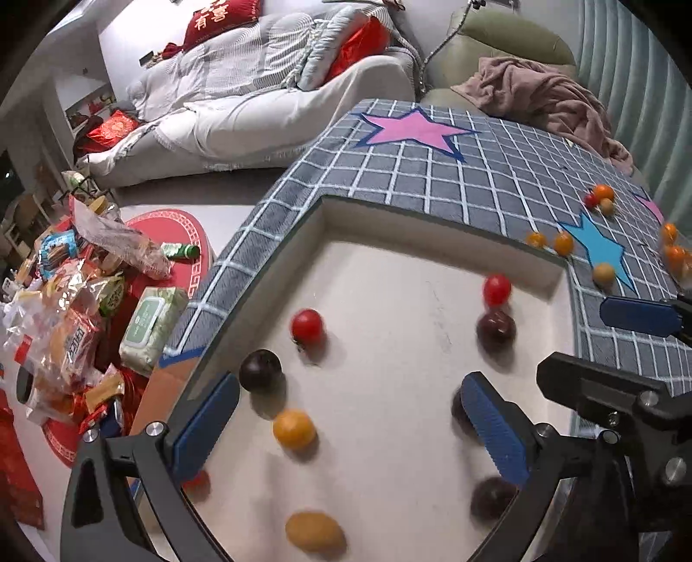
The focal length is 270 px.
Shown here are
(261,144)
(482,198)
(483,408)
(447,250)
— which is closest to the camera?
(483,408)

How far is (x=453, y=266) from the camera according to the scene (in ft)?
0.639

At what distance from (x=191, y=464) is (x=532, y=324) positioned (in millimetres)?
212

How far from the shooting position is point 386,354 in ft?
0.522

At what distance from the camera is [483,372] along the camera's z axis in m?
0.147

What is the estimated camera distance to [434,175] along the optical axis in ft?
0.908

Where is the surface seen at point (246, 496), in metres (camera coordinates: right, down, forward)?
(-0.058, 0.115, 0.112)

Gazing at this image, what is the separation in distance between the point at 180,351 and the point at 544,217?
0.369 metres

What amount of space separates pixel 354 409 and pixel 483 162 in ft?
1.123

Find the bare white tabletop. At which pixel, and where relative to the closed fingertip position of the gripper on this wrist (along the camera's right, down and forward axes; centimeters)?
(389, 389), offset (2.4, 1.9, 1.6)

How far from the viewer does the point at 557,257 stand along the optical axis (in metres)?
0.155

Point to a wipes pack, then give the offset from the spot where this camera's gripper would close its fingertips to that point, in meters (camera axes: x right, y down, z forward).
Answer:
[151,324], offset (-0.316, 0.012, 0.210)

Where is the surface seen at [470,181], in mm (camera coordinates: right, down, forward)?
(142, -133, 269)

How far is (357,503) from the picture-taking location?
0.361ft

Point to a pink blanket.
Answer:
(545, 95)

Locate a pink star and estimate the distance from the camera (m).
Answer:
(414, 129), 0.364 m

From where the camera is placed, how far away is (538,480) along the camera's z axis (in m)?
0.043

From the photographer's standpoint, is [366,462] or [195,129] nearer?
[366,462]

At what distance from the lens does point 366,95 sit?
2.267 ft

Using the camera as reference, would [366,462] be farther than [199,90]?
No

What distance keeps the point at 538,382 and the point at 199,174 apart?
1.892 metres

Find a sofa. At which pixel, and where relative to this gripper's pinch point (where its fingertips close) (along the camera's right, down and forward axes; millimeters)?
(259,108), offset (-368, -803, 722)
